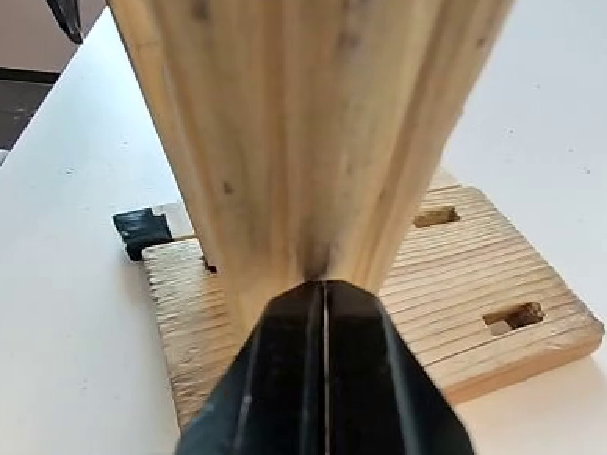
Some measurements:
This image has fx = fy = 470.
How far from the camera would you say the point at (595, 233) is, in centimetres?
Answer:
33.7
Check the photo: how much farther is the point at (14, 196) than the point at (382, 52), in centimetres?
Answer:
26.0
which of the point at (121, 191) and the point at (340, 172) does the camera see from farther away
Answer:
point at (121, 191)
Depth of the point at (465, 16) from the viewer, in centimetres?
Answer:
7.2
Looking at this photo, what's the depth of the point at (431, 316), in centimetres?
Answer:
24.2
